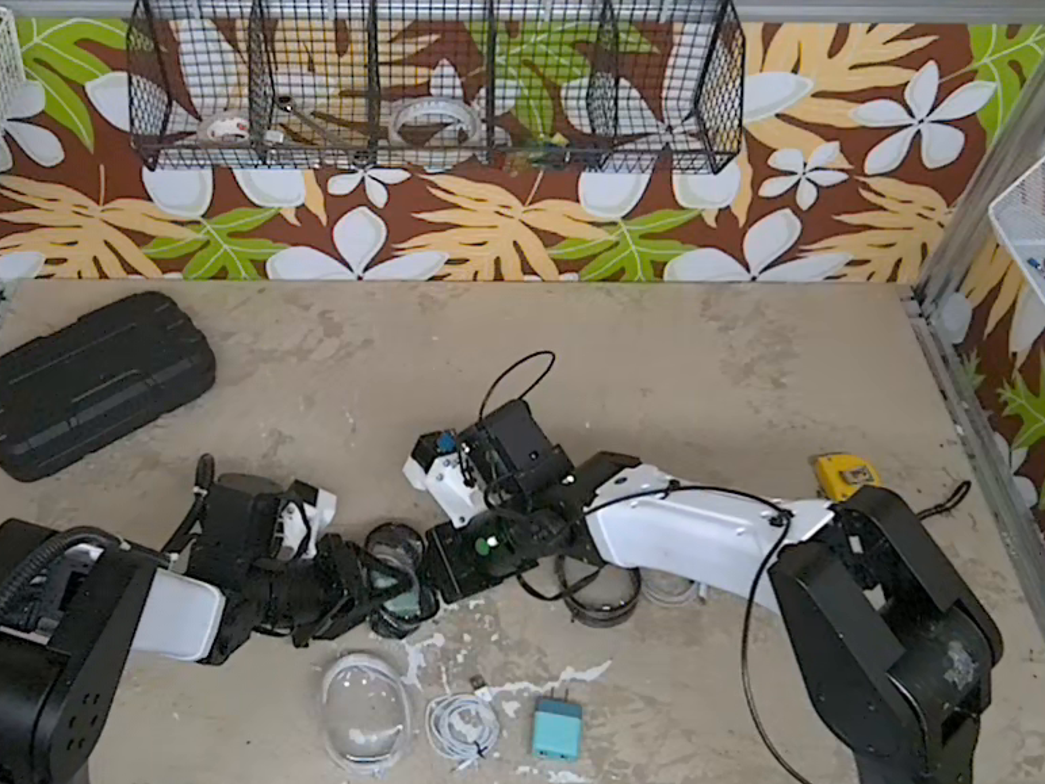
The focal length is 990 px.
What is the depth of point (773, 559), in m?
0.55
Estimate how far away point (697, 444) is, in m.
1.09
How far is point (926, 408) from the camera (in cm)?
114.0
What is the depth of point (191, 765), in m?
0.87
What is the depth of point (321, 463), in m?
1.09
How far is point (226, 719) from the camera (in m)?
0.89
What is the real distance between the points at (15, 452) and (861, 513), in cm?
80.3
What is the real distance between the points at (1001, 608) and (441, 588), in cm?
55.9
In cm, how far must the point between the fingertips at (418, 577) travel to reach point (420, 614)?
3.4
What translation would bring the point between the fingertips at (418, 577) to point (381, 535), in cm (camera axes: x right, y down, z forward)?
-3.7, -3.9, 1.2
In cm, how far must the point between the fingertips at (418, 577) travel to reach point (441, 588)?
9.8
